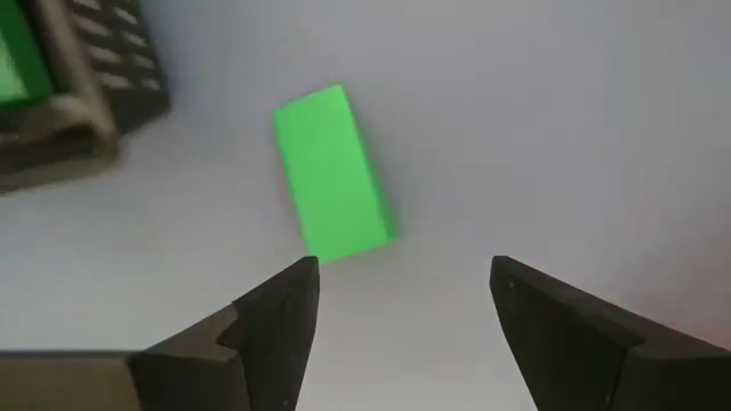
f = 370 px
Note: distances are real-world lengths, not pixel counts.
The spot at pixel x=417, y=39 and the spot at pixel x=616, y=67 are 3 in apart.
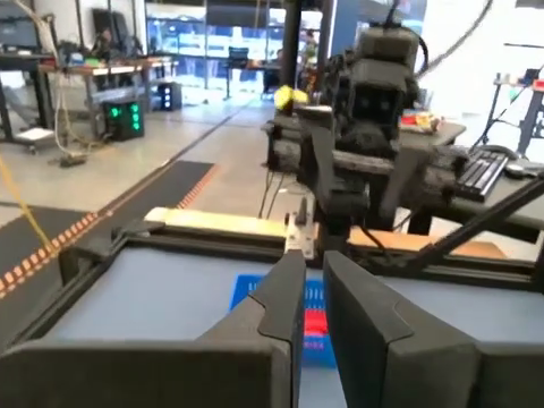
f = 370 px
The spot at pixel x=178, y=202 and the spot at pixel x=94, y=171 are 46 in apart.
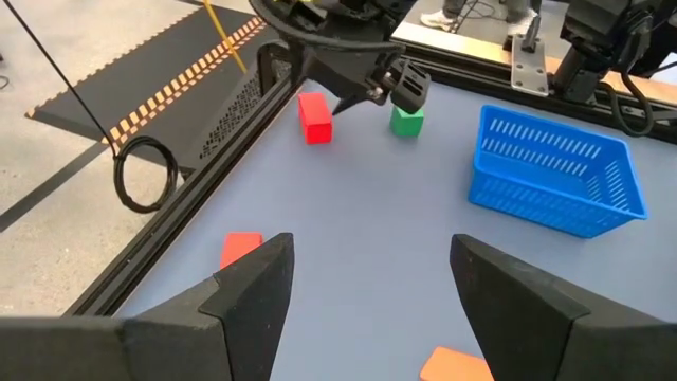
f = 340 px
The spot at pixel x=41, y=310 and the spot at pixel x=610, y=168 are 58 in apart.
